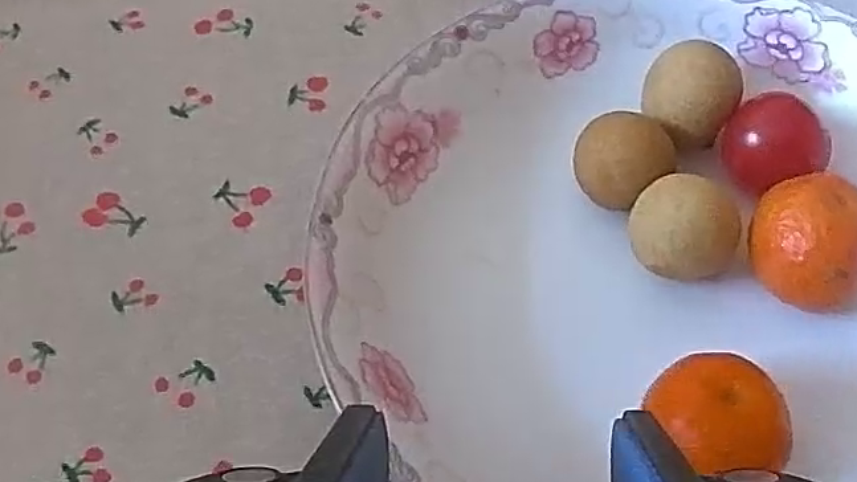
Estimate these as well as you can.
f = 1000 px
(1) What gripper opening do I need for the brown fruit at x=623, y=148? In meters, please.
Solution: 0.025 m
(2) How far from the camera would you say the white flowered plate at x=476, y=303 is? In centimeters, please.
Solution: 23.5 cm
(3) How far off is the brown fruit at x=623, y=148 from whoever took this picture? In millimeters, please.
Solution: 242 mm
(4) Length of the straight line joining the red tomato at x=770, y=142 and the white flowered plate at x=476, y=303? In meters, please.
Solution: 0.084 m
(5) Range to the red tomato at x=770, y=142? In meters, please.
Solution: 0.245 m
